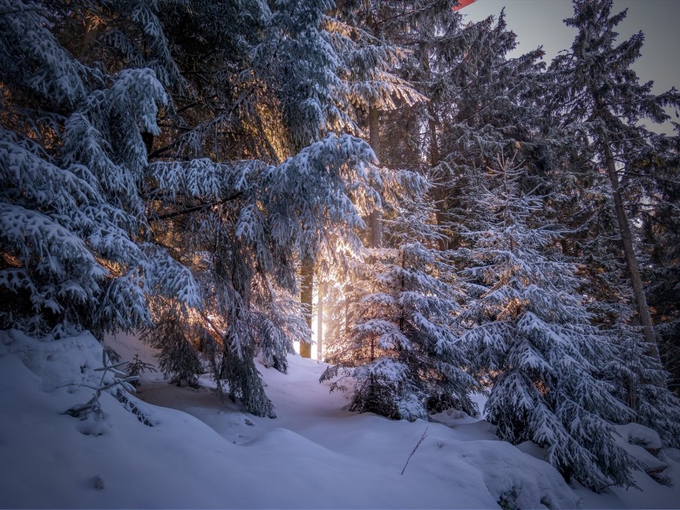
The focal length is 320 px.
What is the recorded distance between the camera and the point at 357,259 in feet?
18.1

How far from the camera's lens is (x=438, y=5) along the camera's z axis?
909 cm

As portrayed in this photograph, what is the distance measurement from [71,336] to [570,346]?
6.87 m

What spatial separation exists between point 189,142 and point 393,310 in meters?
5.11

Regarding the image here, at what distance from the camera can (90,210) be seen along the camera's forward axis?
3490 mm

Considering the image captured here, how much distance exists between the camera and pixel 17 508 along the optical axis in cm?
174

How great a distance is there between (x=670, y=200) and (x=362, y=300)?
1244 cm

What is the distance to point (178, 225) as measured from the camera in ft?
17.6

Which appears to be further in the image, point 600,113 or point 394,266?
point 600,113

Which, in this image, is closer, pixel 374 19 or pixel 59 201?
pixel 59 201

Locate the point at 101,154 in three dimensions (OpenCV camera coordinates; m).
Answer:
(-2.72, -1.14, 3.65)

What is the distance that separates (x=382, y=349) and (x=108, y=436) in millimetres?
5160

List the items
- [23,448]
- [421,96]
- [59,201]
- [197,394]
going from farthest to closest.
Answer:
[421,96], [197,394], [59,201], [23,448]

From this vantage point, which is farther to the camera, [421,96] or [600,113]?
[600,113]

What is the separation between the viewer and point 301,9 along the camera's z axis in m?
4.80

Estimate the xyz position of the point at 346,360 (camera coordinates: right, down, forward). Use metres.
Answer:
(0.15, 2.34, 7.14)

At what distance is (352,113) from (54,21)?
475 centimetres

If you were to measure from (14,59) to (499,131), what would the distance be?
46.5 ft

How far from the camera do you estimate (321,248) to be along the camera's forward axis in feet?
17.0

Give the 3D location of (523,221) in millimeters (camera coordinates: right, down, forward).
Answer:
(3746, -694, 6551)

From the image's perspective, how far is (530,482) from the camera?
13.6 ft

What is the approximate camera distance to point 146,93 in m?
3.80

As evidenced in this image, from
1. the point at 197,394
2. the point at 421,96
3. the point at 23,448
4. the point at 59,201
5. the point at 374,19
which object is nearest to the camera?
the point at 23,448
